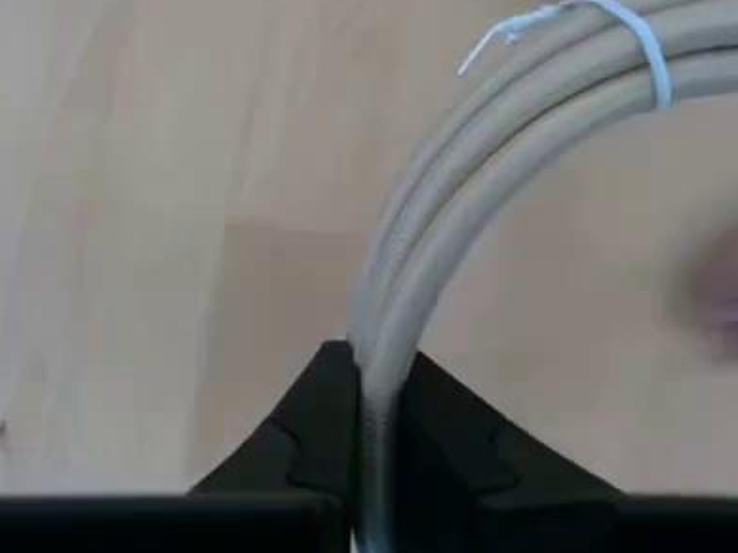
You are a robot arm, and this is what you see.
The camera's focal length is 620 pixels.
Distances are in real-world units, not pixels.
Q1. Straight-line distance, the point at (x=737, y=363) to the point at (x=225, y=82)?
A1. 0.191 meters.

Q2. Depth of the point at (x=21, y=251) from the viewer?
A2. 0.202 meters.

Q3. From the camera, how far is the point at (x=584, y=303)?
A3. 0.206 meters.

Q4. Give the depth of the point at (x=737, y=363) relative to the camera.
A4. 0.207 meters.

